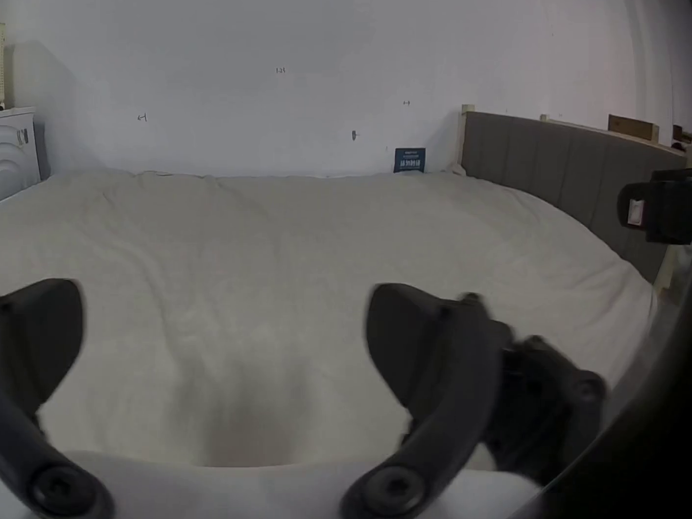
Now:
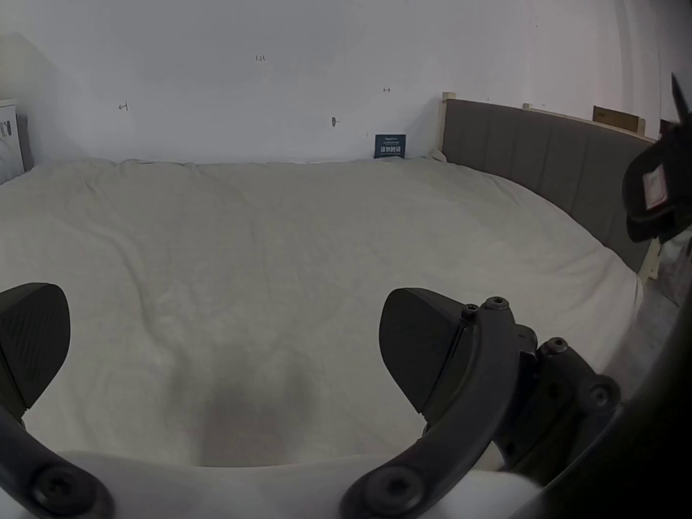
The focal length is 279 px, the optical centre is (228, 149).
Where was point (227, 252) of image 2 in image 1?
[250, 268]
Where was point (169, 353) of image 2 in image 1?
[192, 372]
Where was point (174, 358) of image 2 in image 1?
[197, 378]
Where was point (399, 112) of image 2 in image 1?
[419, 125]
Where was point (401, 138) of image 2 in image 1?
[421, 152]
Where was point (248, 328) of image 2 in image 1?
[273, 348]
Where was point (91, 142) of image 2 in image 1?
[108, 152]
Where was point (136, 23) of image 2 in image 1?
[156, 33]
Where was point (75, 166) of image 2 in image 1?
[92, 176]
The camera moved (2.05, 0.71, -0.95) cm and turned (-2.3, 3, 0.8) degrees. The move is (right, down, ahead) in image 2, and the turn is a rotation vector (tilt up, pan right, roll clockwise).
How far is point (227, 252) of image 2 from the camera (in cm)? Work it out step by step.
In image 1: (250, 268)
Lens distortion: too large to triangulate
Depth ≈ 53.5 cm
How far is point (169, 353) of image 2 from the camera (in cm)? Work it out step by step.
In image 1: (192, 372)
Lens distortion: too large to triangulate
Depth ≈ 29.7 cm
